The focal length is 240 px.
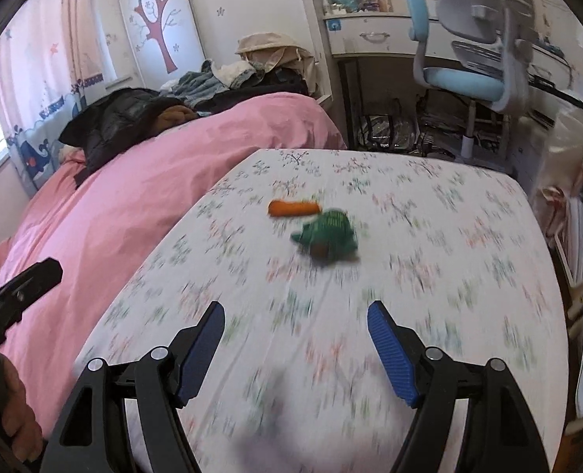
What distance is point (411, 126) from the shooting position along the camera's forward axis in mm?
1127

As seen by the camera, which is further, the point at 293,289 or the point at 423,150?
the point at 423,150

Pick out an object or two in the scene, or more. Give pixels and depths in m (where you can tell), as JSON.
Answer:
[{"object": "white desk", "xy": [375, 31]}, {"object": "cloth", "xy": [433, 270], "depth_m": 0.197}]

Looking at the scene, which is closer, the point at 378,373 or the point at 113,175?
the point at 378,373

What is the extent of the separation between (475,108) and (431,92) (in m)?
0.604

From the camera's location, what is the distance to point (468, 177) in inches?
11.06

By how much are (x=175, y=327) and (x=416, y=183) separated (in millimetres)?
341

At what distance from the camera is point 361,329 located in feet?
0.575

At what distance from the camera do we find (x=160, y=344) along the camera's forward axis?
0.192 m

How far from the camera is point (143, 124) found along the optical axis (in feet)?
2.330

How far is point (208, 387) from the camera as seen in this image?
157 mm

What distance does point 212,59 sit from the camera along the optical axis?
904 mm

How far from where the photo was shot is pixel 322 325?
0.608ft

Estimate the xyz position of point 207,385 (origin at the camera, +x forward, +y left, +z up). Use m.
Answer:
(0.159, 0.069, -0.119)

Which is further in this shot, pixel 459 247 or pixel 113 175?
pixel 113 175

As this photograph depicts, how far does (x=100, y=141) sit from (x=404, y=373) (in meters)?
1.039

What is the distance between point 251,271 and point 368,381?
0.153 metres

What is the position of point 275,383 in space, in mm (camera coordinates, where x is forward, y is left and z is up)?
(155, 12, -109)
